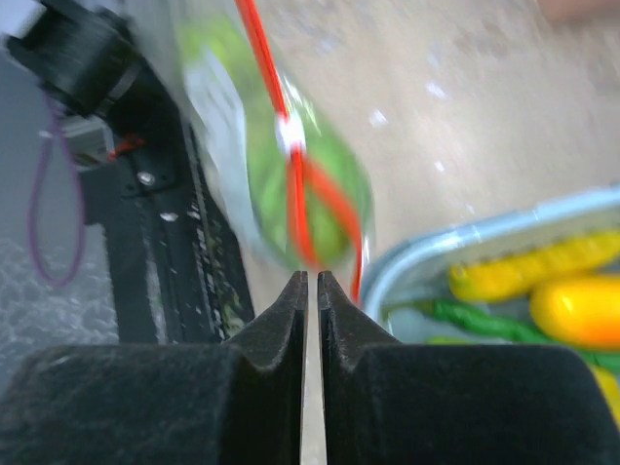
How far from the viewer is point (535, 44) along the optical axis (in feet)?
1.353

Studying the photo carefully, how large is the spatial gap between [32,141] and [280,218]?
44.0 cm

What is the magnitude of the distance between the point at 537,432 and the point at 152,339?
419 millimetres

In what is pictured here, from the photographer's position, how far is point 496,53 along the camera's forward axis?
1.363 ft

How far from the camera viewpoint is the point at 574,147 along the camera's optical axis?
38.7cm

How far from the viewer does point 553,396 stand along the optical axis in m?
0.031

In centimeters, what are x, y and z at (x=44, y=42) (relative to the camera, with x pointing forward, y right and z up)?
(30.9, -21.3, 15.3)

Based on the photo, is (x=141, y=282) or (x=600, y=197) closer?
(x=600, y=197)

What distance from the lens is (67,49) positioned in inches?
12.11

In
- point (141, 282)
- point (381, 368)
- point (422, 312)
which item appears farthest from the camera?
point (141, 282)

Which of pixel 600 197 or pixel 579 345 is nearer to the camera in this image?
pixel 600 197

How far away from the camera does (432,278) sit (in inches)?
14.44

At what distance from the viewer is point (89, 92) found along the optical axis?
0.319m

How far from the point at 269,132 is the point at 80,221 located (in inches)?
13.95

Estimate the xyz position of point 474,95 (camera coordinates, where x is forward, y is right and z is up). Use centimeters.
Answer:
(41.0, 17.8, 14.8)

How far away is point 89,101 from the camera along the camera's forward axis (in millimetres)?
325

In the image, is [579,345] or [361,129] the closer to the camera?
[579,345]

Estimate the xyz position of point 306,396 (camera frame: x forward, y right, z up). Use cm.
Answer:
(37.3, -0.3, -16.1)

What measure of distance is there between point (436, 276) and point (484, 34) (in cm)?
27.9

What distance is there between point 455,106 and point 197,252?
32.0cm

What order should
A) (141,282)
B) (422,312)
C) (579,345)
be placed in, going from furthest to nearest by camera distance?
(141,282), (422,312), (579,345)

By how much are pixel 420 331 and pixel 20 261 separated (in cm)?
44.1

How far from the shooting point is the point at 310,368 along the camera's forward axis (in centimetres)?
37.8
